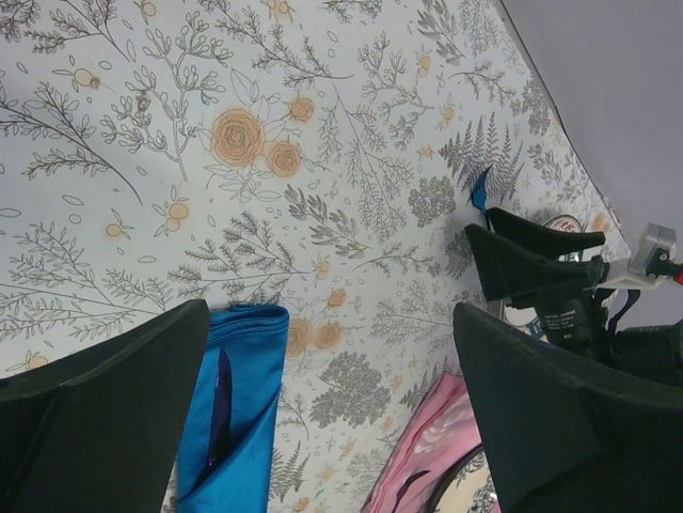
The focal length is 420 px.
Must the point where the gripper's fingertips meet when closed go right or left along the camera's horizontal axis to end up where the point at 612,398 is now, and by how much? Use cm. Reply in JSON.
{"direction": "right", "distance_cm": 4.6}

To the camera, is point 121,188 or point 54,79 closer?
point 54,79

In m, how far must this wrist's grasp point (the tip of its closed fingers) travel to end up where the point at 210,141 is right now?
0.18

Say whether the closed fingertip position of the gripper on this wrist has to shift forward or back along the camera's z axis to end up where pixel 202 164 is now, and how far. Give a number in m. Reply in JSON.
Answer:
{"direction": "forward", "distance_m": 0.136}

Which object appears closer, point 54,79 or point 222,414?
point 54,79

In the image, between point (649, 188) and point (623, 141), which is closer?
point (623, 141)

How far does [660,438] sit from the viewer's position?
56 mm

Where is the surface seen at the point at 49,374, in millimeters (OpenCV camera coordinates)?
(-56, 22, 81)

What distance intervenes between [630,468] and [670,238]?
1.303 ft

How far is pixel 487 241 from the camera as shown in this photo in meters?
0.43

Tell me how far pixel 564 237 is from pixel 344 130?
280 millimetres

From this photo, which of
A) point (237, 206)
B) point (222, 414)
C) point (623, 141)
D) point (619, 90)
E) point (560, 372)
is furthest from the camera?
point (623, 141)

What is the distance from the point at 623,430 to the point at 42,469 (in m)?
0.09

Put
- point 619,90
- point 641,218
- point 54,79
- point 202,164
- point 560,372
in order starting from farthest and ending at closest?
point 641,218 → point 619,90 → point 202,164 → point 54,79 → point 560,372

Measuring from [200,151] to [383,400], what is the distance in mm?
352

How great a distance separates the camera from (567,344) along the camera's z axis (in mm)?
414

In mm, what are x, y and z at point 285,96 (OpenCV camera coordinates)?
(-35, -119, 304)

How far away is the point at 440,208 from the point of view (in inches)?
17.45

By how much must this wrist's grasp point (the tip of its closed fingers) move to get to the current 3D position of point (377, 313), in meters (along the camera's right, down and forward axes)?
(0.047, 0.037, 0.288)

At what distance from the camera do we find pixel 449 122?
41.1 centimetres

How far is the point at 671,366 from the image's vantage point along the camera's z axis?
361 millimetres

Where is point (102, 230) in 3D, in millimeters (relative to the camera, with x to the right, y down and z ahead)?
(-145, -19, 262)

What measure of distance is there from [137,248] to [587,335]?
1.327 feet

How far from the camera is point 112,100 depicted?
243mm

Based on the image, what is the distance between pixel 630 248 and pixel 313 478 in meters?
0.74

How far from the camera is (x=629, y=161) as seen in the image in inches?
22.14

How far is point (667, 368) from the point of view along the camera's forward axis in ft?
1.19
